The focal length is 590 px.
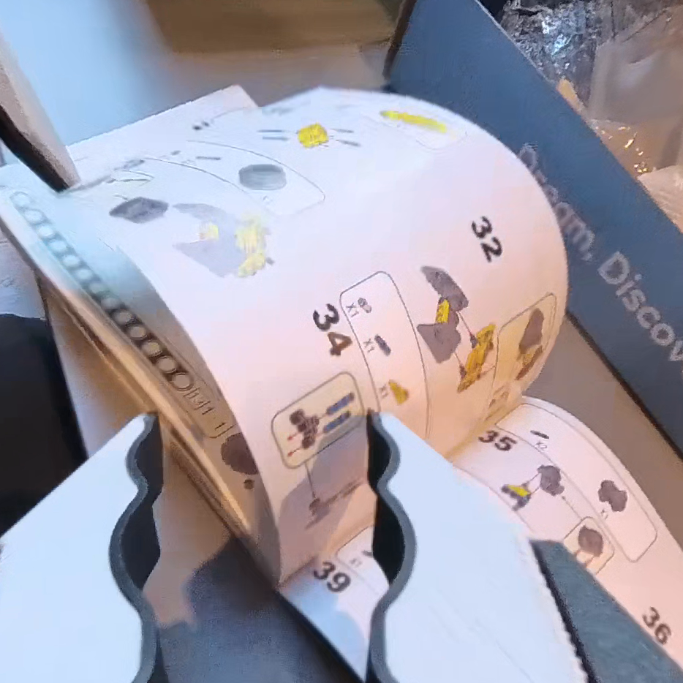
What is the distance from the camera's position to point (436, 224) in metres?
0.18

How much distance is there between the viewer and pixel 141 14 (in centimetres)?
30.3

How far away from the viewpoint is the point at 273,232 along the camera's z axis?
160 millimetres

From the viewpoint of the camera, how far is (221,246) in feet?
0.50

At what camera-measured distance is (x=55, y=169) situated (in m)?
0.18

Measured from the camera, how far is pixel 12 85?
175 millimetres

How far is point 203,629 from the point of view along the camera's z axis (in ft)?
0.52

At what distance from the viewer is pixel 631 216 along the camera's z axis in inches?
9.54
